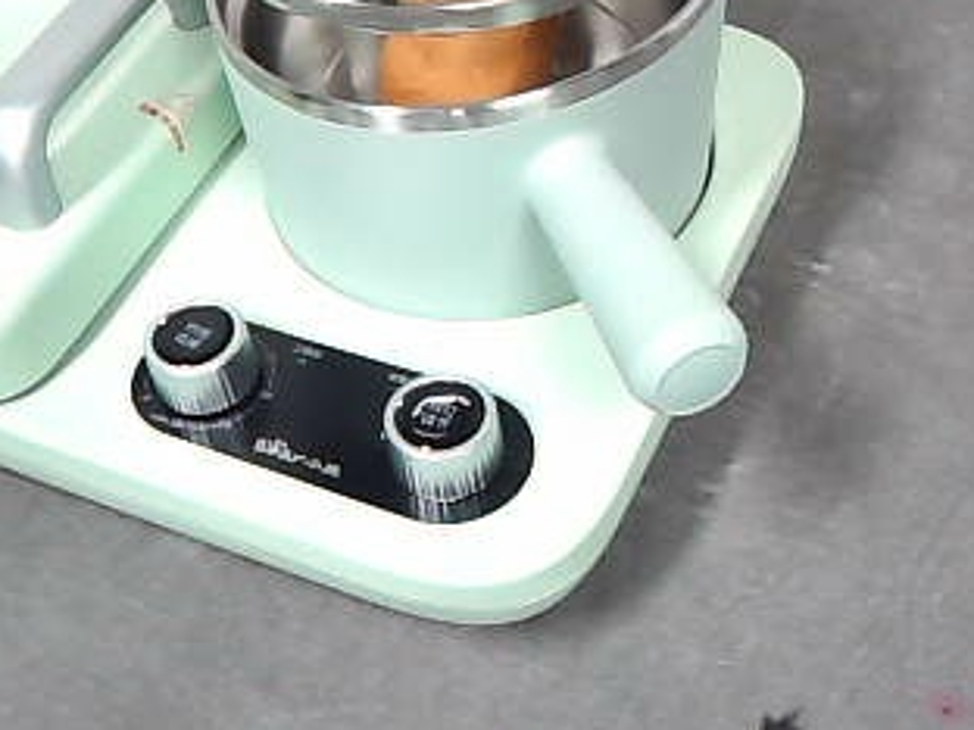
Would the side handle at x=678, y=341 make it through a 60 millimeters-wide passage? Yes.
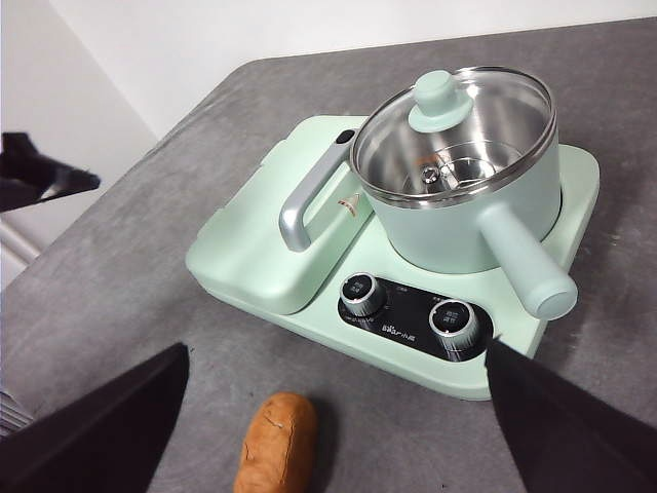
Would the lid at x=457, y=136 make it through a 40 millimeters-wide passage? No.
